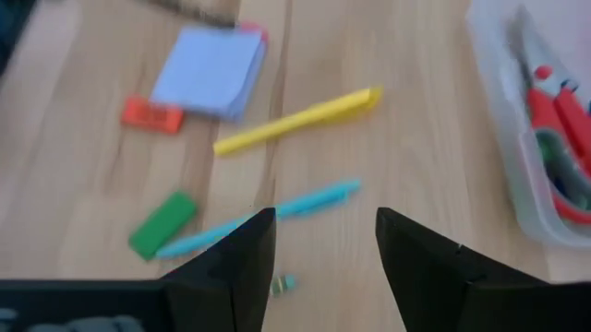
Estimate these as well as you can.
Would the point at <539, 173> be more than 0.3 m from the camera in this shot?

nope

Checking: how far is the point at <356, 153> from my camera right now? Measure in metres.

Looks like 0.223 m.

please estimate depth for the point at <39, 79>
Measure in metres.

0.242 m from the camera.

Quick one: depth of the point at <441, 261>? Measure in metres.

About 0.066 m from the camera.

